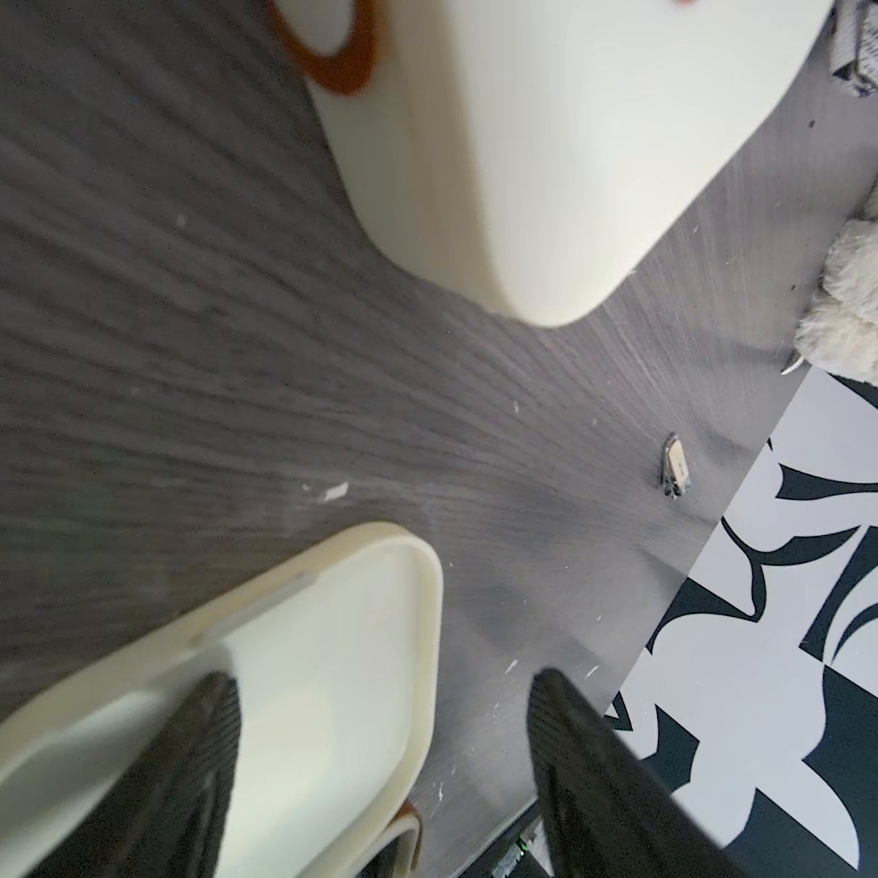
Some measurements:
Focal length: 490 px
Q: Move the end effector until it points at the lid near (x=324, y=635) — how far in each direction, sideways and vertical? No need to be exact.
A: Left 11 millimeters / up 0 millimeters.
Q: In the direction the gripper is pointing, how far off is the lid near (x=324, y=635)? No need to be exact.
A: 14 millimeters.
